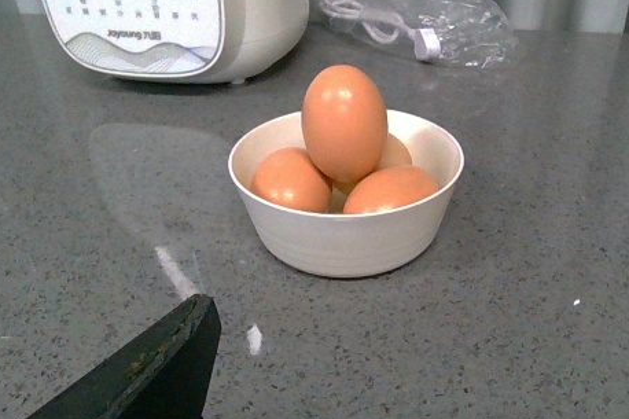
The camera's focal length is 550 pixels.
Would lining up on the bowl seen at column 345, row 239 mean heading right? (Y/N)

N

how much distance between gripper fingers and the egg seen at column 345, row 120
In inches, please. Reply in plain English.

The Euclidean distance from the gripper fingertips to the egg seen at column 345, row 120 is 6.7 in.

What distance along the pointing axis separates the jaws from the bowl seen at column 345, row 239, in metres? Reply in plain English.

Ignoring sideways offset, the bowl seen at column 345, row 239 is ahead of the fingertips along the gripper's pointing direction by 0.122 m.

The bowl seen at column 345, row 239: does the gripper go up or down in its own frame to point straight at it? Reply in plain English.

In the gripper's own frame, pointing straight at the bowl seen at column 345, row 239 requires the gripper to move down.

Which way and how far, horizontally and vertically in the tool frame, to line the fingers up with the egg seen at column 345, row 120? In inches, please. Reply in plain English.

To center the egg seen at column 345, row 120 on the tool axis, the gripper moves 1.1 in left and 1.2 in down.

